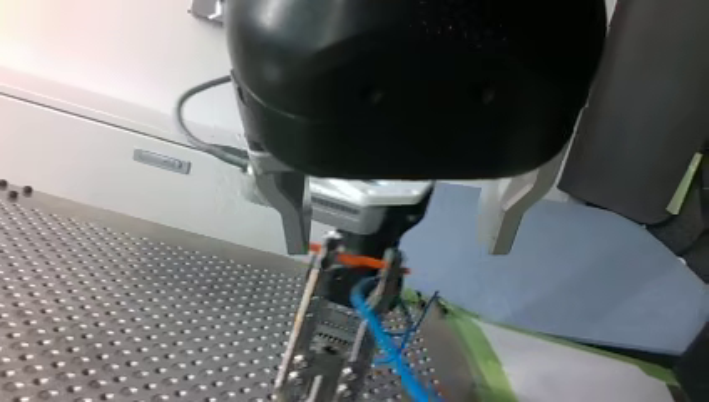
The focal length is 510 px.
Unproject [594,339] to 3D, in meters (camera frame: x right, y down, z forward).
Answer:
(0.329, 0.172, 0.717)

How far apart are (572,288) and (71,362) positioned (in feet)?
2.374

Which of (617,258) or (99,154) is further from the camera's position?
(99,154)

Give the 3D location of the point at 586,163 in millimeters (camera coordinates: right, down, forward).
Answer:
(556, -132, 1254)

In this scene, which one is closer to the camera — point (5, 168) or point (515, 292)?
point (515, 292)

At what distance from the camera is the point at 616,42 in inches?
47.47

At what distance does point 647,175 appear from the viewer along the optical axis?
1.103 metres

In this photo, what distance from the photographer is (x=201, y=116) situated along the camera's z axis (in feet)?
4.284

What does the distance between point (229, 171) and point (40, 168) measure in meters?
0.381

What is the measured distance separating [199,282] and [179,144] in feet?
2.068

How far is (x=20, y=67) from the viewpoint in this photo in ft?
4.092

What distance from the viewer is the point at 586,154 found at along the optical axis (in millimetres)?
1257

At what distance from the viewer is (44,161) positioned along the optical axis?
104.9 centimetres

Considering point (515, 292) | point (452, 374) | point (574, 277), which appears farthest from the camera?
point (574, 277)

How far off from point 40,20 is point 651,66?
4.644ft

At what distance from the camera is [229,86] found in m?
1.289

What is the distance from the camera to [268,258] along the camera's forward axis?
25.19 inches

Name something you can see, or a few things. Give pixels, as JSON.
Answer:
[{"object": "blue cable", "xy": [385, 335]}, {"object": "clip", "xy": [360, 260]}]
